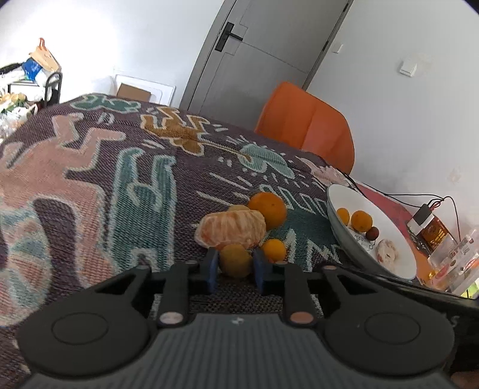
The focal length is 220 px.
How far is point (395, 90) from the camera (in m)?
0.858
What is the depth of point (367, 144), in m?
1.040
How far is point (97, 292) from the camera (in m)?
0.067
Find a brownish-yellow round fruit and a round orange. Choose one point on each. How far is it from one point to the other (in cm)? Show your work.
Brownish-yellow round fruit: pixel (361, 220), depth ≈ 31.7 cm
Round orange: pixel (270, 204), depth ≈ 22.9 cm
Difference in the image plane ≈ 16.9 cm
Depth difference = 31.7 - 22.9 = 8.8 cm
Distance = √(difference in the image plane² + depth difference²) = √(16.9² + 8.8²) = 19.1 cm
